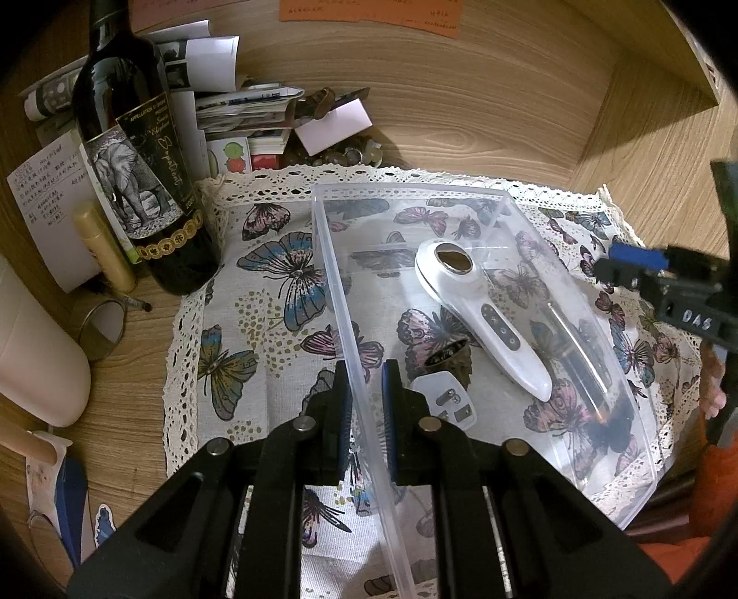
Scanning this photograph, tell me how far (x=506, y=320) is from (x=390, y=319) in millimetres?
88

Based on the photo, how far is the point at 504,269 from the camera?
24.8 centimetres

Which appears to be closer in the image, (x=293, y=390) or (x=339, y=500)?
(x=339, y=500)

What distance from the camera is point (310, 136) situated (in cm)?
24.3

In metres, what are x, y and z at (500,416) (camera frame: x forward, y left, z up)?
(0.173, -0.094, -0.084)

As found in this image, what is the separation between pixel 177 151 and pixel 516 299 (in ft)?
0.983

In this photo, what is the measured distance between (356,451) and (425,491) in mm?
50

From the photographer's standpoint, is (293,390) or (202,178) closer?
(293,390)

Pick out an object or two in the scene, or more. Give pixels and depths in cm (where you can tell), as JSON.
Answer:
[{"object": "dark tube", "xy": [581, 364], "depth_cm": 19.2}, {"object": "small pink-white box", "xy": [332, 127], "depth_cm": 24.2}, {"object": "wine bottle", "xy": [139, 175], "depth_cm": 12.1}, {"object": "cream mug", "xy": [32, 346]}, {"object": "white plug adapter", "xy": [445, 399], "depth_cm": 14.4}, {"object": "butterfly cloth", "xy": [272, 286], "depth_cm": 21.6}]

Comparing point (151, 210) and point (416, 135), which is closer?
point (151, 210)

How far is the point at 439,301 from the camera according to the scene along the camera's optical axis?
204 millimetres

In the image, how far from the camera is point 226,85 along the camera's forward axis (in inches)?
6.40

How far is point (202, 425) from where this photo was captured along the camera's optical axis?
146 millimetres

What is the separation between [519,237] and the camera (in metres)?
0.208

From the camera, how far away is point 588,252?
30.8cm

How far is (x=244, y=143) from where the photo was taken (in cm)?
19.9

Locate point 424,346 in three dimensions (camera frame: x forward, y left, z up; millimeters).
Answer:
(199, -40, -35)

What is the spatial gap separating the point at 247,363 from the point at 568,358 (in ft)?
0.847
